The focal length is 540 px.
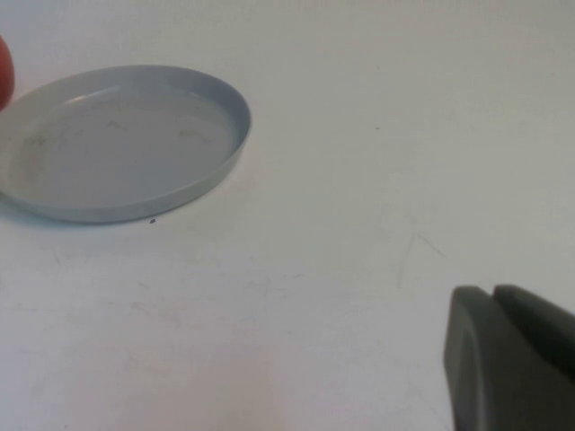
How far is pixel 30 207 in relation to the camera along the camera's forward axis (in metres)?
0.336

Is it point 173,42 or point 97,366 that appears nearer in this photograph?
point 97,366

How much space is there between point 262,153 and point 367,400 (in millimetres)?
205

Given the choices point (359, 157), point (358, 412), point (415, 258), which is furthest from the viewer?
point (359, 157)

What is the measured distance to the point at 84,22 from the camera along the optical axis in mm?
578

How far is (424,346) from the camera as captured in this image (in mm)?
268

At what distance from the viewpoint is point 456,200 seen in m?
0.352

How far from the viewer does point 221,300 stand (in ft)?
0.954

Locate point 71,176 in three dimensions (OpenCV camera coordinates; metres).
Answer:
(-0.145, -0.031, 0.378)

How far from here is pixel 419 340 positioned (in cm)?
27.1

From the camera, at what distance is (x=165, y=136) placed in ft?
1.361

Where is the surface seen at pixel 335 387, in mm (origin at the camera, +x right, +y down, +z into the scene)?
(26, 77, 252)

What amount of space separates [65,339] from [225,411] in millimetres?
92

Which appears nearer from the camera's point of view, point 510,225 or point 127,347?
point 127,347

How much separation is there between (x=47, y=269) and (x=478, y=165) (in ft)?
0.947

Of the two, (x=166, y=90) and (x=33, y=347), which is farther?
(x=166, y=90)

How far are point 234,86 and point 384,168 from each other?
0.170m

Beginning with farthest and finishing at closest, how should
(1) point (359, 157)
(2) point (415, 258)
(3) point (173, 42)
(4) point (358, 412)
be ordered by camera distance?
(3) point (173, 42), (1) point (359, 157), (2) point (415, 258), (4) point (358, 412)

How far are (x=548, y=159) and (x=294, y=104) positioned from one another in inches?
7.73

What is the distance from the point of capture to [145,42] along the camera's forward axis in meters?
0.541

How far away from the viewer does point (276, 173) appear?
377 millimetres

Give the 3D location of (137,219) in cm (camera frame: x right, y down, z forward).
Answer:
(-9.0, -0.1, 34.0)
